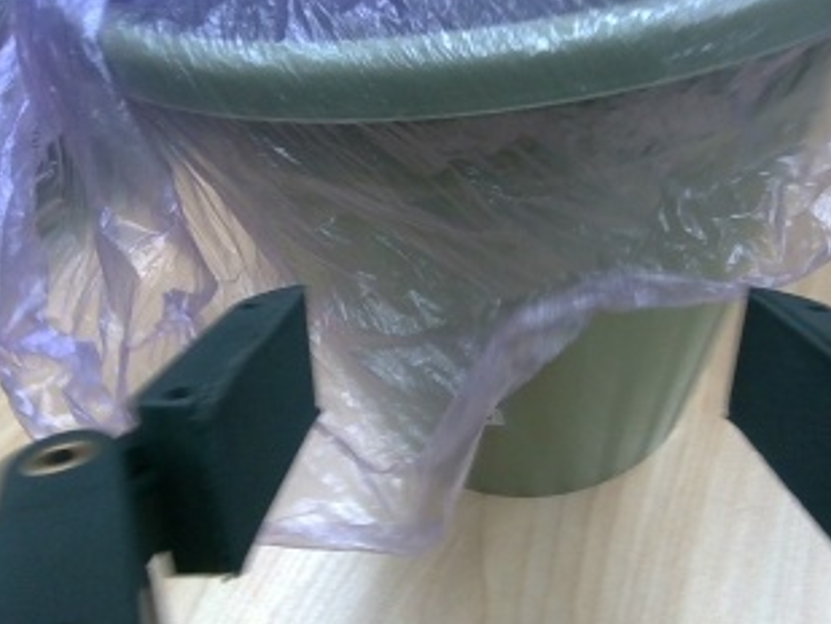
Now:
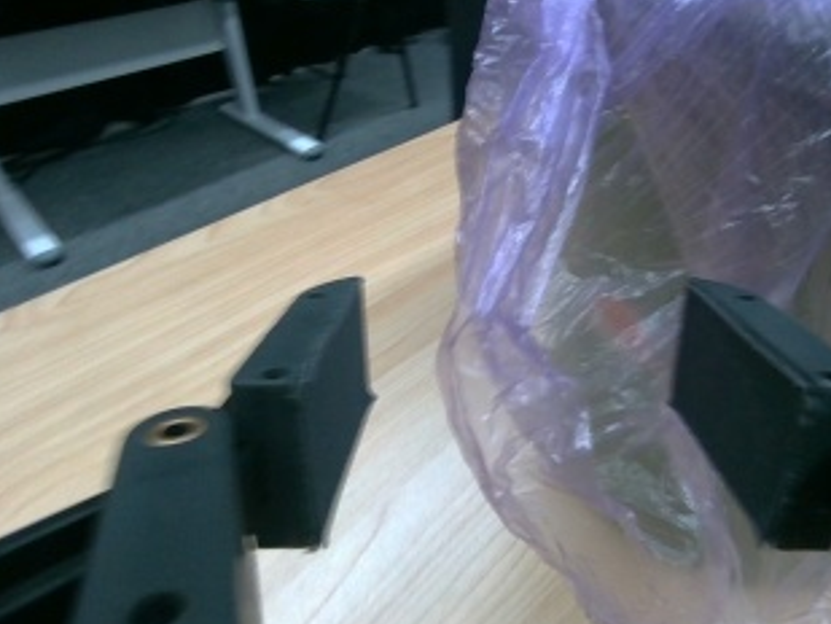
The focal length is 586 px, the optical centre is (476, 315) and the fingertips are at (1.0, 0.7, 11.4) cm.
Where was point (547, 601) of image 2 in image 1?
[388, 572]
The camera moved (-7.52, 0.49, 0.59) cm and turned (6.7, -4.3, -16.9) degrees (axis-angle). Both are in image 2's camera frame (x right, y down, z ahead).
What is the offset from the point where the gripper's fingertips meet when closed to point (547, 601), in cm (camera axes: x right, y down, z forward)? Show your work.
In image 1: (388, 572)
Lens distortion: small
With the camera's turn undone = (388, 572) rotated by (-6.7, 4.3, 16.9) degrees = (344, 620)
Parallax in x = 344 − 547 = -203 px
Pixels from centre = 344 − 476 = -132 px
Depth = (focal length × move right − pixels from centre × move ahead) ÷ parallax = (586 × (-7.52) − (-132) × 0.59) ÷ (-203) = (-4406.72 − (-77.88)) ÷ (-203) = -4328.84 ÷ (-203) = 21.3 cm
Right of the camera = (x − centre x) × depth ÷ focal length = (547 − 476) × 21.3 ÷ 586 = 2.6 cm
Down from the camera = (y − centre y) × depth ÷ focal length = (601 − 315) × 21.3 ÷ 586 = 10.4 cm
Offset = (right, down, depth) − fingertips = (2.6, 10.4, 21.3) − (1.0, 0.7, 11.4) = (1.6, 9.7, 9.9) cm
Between the fingers? no
